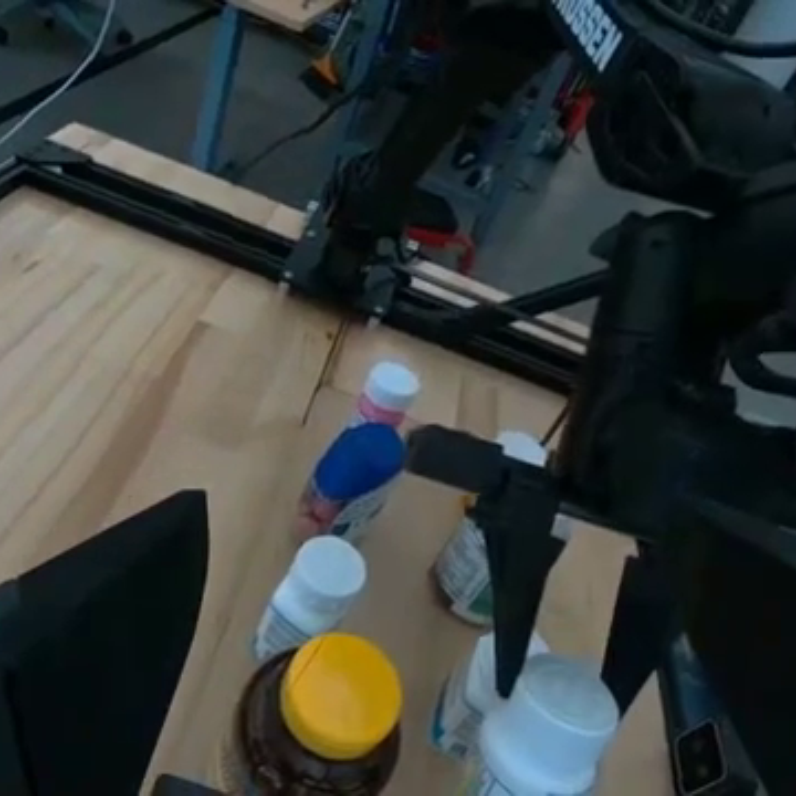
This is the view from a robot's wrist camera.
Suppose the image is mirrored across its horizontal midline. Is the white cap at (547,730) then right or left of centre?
right

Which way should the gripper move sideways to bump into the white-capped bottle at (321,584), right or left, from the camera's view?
left

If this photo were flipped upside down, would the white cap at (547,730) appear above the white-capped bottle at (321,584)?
yes

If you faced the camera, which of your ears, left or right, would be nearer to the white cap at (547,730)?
left

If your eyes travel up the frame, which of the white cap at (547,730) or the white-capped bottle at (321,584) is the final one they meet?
the white-capped bottle

